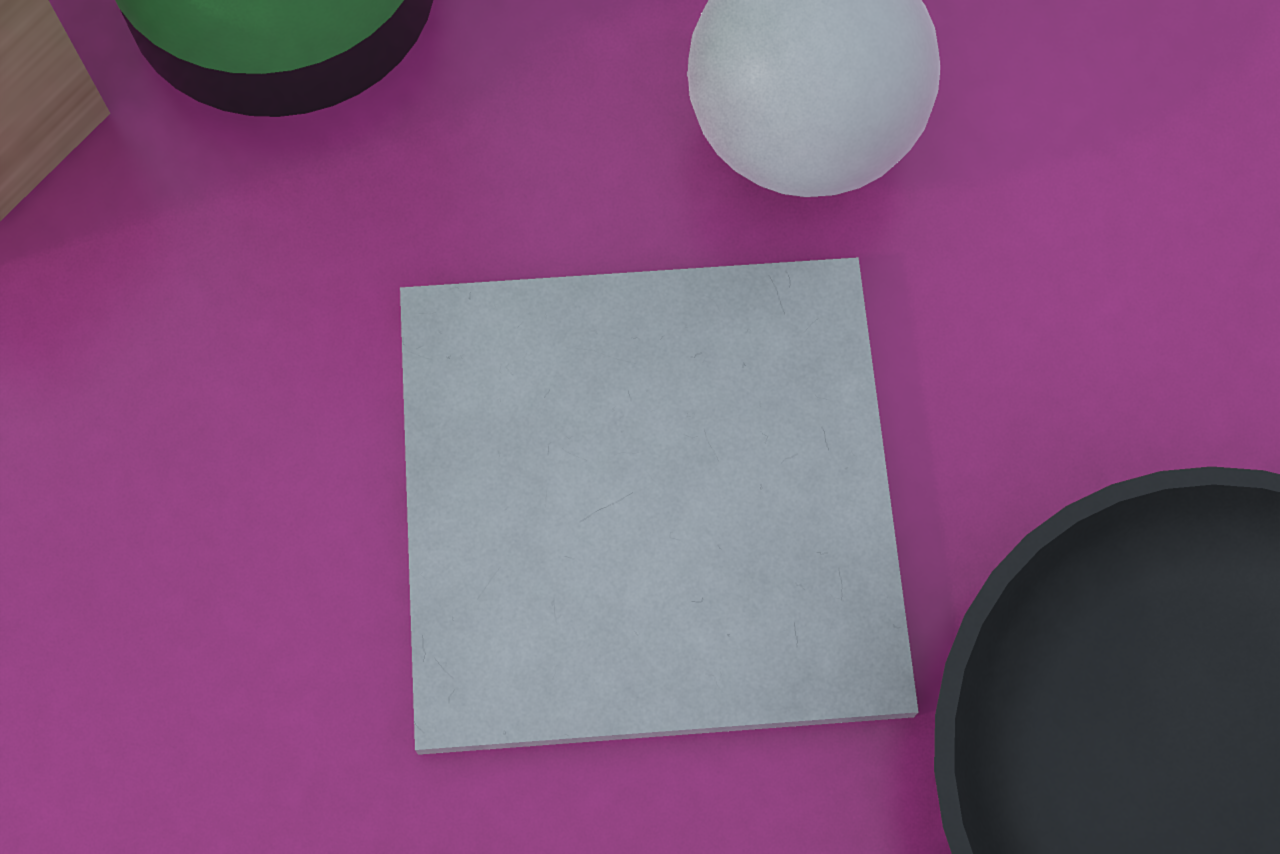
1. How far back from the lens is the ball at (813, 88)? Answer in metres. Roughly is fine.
0.27
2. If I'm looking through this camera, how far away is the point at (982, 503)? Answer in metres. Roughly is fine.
0.29
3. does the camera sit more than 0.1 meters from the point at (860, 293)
yep
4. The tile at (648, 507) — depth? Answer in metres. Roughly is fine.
0.28
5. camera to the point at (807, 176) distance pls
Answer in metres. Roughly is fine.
0.28
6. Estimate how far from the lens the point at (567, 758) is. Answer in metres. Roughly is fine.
0.28
